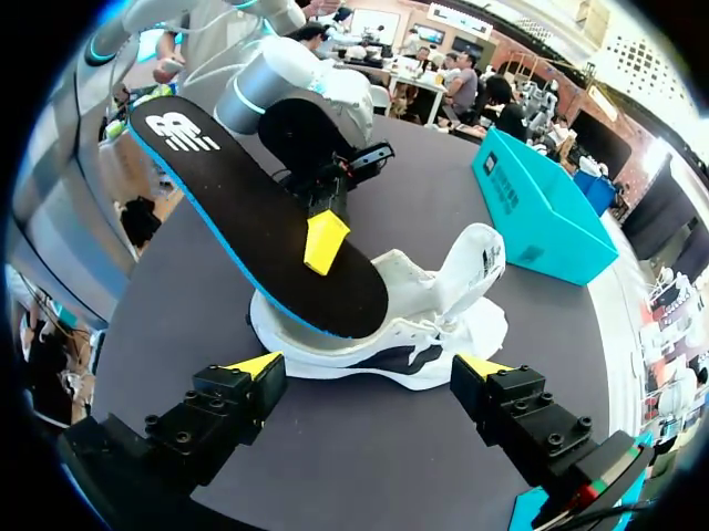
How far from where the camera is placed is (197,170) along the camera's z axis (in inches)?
3.58

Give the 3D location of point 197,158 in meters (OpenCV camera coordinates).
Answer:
(-0.096, -0.064, 0.093)

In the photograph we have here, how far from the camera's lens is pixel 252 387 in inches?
2.70

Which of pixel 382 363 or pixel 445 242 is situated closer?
pixel 382 363

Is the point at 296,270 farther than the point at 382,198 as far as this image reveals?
No

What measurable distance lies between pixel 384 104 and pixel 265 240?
1.381m

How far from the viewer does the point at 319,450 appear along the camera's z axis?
0.187 meters

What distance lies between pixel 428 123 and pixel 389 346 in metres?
2.683

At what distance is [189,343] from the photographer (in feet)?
0.709

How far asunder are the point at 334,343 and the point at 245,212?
11.8 centimetres

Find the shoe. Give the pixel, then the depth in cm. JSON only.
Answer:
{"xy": [444, 300], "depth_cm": 19.9}

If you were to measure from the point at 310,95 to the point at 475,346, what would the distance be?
0.281m

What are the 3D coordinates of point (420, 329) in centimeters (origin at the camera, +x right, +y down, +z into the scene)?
(3.8, 4.3, 17.0)

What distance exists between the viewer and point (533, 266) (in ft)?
1.241

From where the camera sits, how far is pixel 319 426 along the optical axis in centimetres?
20.3

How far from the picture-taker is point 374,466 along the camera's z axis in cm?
18.6

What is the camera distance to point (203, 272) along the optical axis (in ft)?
0.890

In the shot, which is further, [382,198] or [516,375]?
[382,198]
